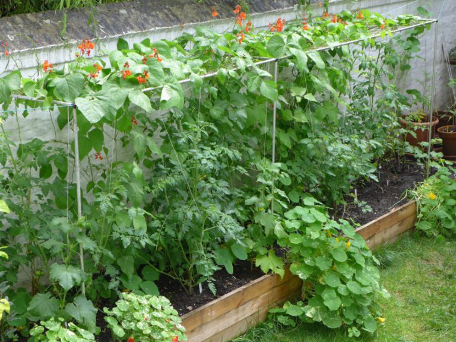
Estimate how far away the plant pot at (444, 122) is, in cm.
728.9
